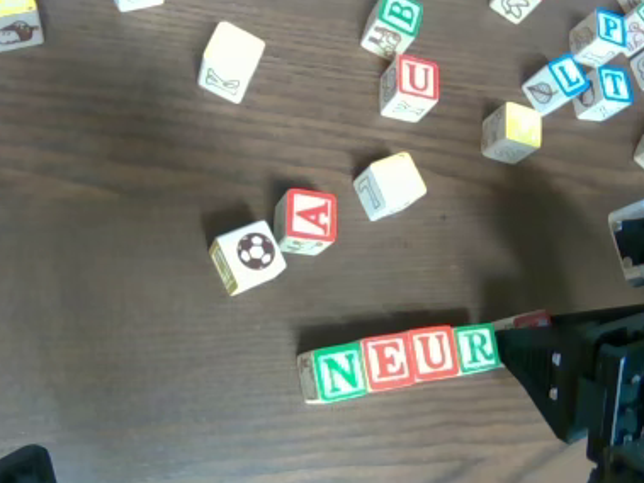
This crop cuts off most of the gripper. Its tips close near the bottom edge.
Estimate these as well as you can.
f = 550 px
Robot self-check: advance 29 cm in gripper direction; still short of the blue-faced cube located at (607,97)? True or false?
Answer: true
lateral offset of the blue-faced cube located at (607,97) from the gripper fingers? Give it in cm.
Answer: 22.4 cm right
